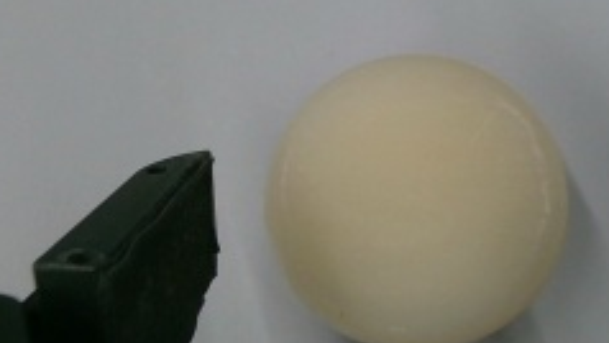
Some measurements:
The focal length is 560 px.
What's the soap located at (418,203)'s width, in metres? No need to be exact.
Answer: 0.07 metres
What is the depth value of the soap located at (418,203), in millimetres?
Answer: 112 millimetres
